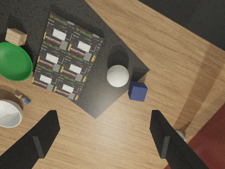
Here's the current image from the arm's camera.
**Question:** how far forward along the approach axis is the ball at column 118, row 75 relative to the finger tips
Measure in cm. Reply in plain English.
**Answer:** Projected onto the approach axis, the distance from the fingertips to the ball at column 118, row 75 comes to 21.6 centimetres.

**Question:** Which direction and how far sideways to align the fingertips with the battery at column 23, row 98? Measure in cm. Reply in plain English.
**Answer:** Measured left/right from the fingertips, the battery at column 23, row 98 sits 29.9 centimetres left.

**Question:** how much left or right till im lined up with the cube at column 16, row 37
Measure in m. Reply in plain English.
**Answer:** Lining my fingers up with the cube at column 16, row 37 takes a sideways move of 0.251 metres left.

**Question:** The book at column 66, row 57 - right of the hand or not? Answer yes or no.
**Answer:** no

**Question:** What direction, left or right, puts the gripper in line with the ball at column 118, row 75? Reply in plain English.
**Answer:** Horizontally, the ball at column 118, row 75 is offset from the gripper to the right.

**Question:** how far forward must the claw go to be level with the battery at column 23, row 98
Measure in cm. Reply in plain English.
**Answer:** The battery at column 23, row 98 lies ahead of the gripper tips, along the gripper axis, by 26.3 centimetres.

